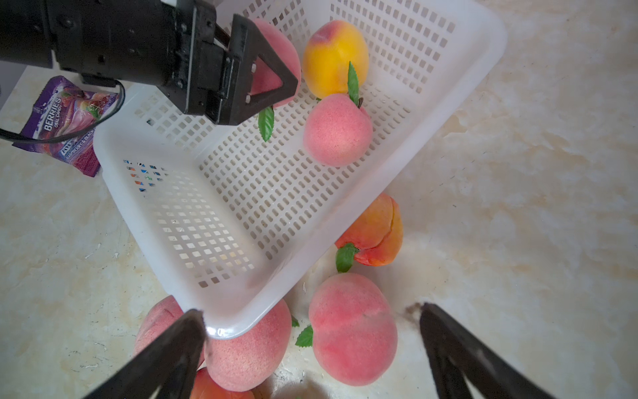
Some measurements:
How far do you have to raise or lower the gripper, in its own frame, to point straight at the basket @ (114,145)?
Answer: up: 2.4 cm
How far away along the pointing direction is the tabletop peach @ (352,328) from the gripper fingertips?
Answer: 5.3 cm
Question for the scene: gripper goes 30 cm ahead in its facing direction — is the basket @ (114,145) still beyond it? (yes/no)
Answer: no
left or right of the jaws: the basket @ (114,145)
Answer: left
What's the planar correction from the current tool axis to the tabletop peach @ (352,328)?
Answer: right: 3.1 cm, down: 8.4 cm
